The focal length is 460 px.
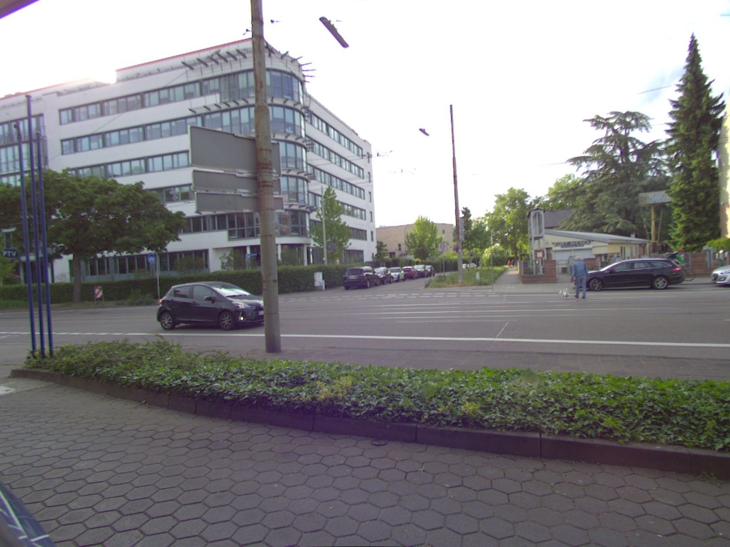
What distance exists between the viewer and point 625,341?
9129 millimetres

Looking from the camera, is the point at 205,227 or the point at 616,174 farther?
the point at 616,174

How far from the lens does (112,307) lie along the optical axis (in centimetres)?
3107

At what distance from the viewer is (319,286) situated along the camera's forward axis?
113ft

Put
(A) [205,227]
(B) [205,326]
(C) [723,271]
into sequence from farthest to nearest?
1. (A) [205,227]
2. (C) [723,271]
3. (B) [205,326]

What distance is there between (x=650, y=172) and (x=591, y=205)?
9.49 m

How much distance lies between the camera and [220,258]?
1700 inches

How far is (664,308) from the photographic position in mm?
13585

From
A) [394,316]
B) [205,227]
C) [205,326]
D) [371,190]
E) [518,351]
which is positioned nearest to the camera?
[518,351]

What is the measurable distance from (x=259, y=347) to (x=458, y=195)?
2266 cm

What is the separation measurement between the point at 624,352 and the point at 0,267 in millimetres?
52671

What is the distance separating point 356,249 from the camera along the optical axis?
65.7m

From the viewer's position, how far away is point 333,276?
120 ft

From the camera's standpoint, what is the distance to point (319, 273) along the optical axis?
3487cm

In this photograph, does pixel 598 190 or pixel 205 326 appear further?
pixel 598 190

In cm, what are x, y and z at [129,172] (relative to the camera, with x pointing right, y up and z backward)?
(-2347, 978, -4529)

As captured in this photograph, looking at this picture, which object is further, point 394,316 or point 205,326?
point 394,316

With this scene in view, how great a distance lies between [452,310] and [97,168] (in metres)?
44.6

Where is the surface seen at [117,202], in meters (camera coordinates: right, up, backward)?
(-16.11, 4.50, -29.46)

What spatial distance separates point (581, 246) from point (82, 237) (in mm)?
40232

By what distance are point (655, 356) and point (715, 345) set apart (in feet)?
6.74

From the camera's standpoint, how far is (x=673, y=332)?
32.2 feet

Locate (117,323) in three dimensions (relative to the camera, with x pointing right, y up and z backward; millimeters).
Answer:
(-10388, -2049, -19100)
